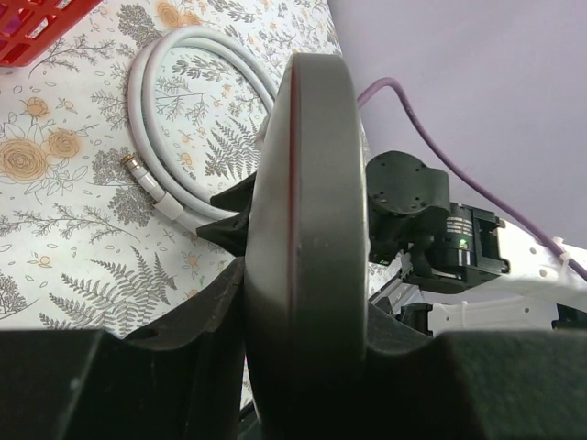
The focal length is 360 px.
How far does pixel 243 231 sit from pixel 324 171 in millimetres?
285

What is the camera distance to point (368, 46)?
0.87m

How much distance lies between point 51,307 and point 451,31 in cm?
86.3

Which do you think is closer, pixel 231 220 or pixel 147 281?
pixel 231 220

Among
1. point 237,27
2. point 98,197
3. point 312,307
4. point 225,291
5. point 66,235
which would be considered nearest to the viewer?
point 312,307

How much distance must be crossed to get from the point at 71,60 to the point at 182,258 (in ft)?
0.79

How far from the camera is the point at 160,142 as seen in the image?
41.8 centimetres

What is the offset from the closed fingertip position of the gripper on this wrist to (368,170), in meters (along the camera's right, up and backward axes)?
(0.065, 0.059, -0.131)

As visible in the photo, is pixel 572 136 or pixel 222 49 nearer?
pixel 222 49

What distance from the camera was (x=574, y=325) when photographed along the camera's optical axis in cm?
42.1

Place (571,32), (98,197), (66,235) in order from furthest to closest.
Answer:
(571,32) → (98,197) → (66,235)

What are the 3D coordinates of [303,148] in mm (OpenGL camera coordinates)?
(3, 15, -71)

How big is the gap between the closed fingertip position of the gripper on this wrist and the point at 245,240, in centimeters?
21.9

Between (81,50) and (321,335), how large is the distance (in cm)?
43.9

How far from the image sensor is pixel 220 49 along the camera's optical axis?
0.54 meters

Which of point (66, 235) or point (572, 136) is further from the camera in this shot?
point (572, 136)

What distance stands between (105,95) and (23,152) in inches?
4.34

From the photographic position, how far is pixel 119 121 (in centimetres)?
39.8

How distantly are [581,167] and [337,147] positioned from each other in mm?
827

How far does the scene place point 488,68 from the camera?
0.73 metres

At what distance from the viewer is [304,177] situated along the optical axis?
6.8 centimetres

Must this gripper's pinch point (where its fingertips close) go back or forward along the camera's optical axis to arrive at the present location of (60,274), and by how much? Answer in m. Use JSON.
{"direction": "forward", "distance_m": 0.176}

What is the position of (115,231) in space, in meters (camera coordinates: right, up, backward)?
(-0.177, -0.008, -0.371)

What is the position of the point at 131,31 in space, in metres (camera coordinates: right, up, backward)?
(-0.188, 0.233, -0.433)

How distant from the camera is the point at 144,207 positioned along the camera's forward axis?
402mm

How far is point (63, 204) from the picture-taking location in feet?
1.11

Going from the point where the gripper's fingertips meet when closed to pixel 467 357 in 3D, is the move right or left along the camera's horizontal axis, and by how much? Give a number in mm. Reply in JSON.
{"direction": "right", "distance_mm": 18}
